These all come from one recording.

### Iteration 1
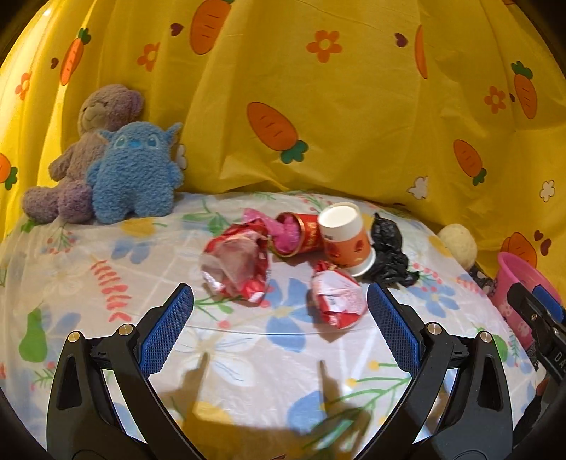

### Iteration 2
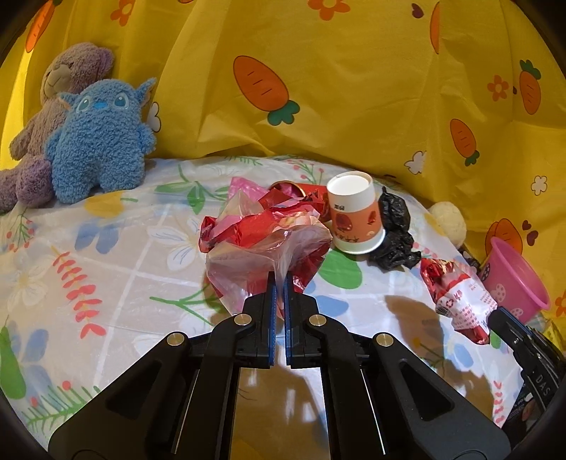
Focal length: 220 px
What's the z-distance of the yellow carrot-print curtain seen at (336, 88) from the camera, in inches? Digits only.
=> 12.8
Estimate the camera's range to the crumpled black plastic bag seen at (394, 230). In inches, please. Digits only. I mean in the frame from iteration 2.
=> 9.9
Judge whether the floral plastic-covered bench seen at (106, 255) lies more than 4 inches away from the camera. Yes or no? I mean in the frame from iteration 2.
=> Yes.
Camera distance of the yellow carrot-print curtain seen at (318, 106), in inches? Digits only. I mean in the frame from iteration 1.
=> 15.6
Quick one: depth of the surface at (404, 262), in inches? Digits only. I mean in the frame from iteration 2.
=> 10.3
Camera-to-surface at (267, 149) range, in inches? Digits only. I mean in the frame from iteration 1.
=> 18.3
